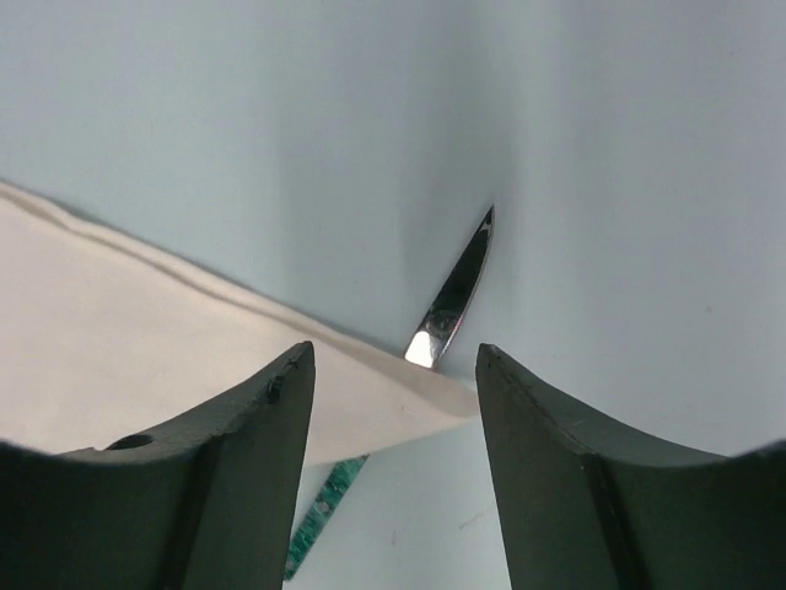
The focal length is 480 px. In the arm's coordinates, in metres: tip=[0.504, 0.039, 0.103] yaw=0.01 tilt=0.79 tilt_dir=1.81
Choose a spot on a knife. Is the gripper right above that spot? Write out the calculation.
Knife: pixel (443, 318)
Going straight down, the gripper lands at: (436, 312)
Gap right in the picture: about 0.004 m
Gap up in the picture: about -0.003 m
Picture right, in the arm's axes = (cos(yaw), sin(yaw)) = (cos(0.01), sin(0.01)) = (1.000, 0.010)
Picture up, in the arm's axes = (-sin(yaw), cos(yaw)) = (-0.010, 1.000)
Move = gap right * picture right + gap up * picture up = 0.004 * (1.000, 0.010) + (-0.003) * (-0.010, 1.000) = (0.004, -0.003) m
New position = tip + move = (0.504, 0.039) + (0.004, -0.003) = (0.508, 0.036) m
Distance to move = sqrt(0.004^2 + (-0.003)^2) = 0.005 m
Lined up (within 0.02 m)? 0.005 < 0.02, so yes
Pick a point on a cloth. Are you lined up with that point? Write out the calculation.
Cloth: pixel (120, 334)
Going straight down, the gripper lands at: (436, 312)
Gap right in the picture: about -0.185 m
Gap up in the picture: about -0.018 m
Picture right, in the arm's axes = (cos(yaw), sin(yaw)) = (cos(0.01), sin(0.01)) = (1.000, 0.010)
Picture up, in the arm's axes = (-sin(yaw), cos(yaw)) = (-0.010, 1.000)
Move = gap right * picture right + gap up * picture up = -0.185 * (1.000, 0.010) + (-0.018) * (-0.010, 1.000) = (-0.185, -0.020) m
New position = tip + move = (0.504, 0.039) + (-0.185, -0.020) = (0.319, 0.019) m
Distance to move = sqrt((-0.185)^2 + (-0.020)^2) = 0.186 m
Lined up (within 0.02 m)? 0.186 >= 0.02, so no
